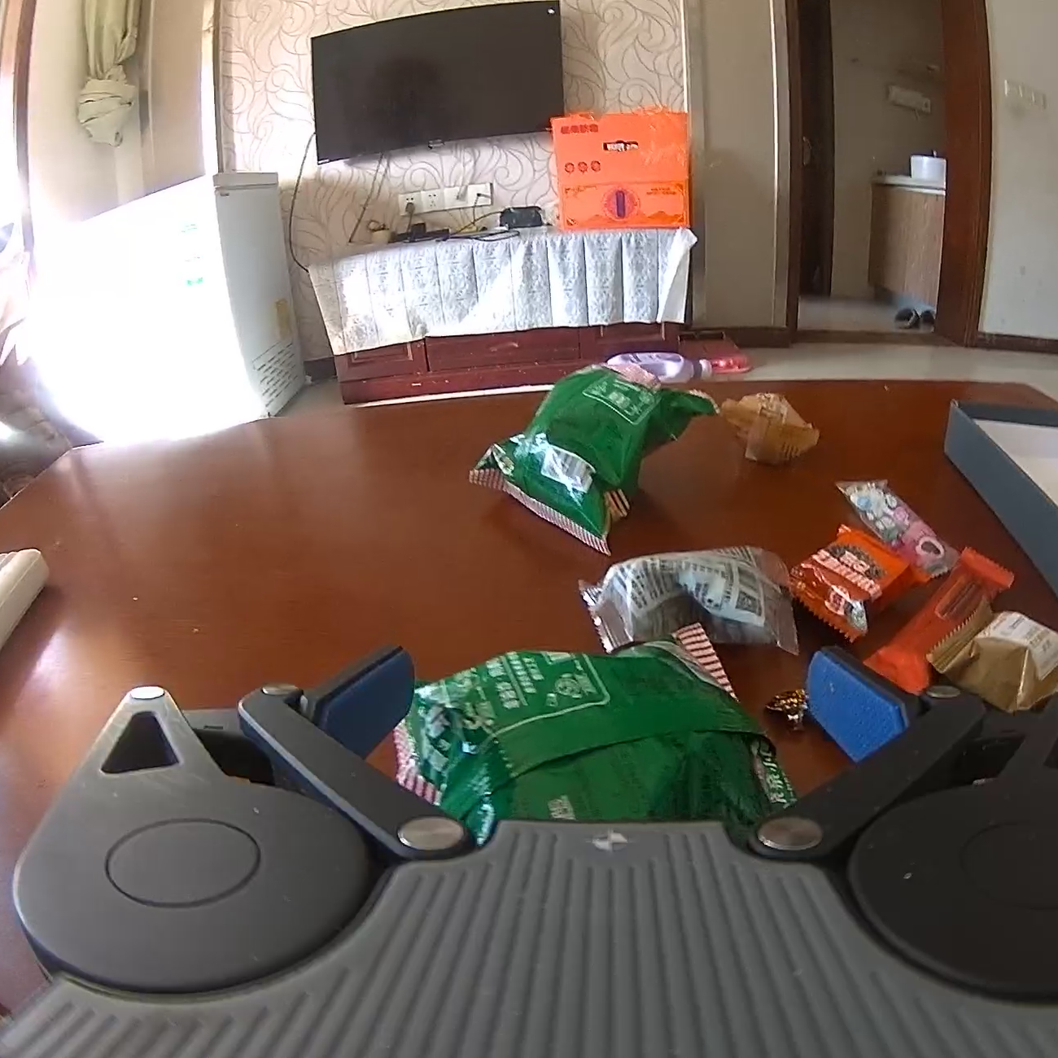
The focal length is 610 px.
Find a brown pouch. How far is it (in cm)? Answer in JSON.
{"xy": [1005, 660], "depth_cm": 21.1}
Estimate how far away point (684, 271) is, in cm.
180.6
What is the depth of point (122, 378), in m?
1.510
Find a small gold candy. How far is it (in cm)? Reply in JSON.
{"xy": [789, 705], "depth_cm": 23.0}
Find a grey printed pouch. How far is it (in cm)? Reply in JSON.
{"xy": [696, 595], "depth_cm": 25.3}
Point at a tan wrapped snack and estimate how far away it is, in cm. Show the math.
Position in the image: (773, 428)
Edge pixels: (752, 395), (791, 460)
Apparent size = sqrt((791 - 752)^2 + (460 - 395)^2) = 76 px
Real size: about 5.3 cm
Depth = focal length * real size / apparent size = 610 * 5.3 / 76 = 42.5 cm
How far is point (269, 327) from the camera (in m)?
1.792
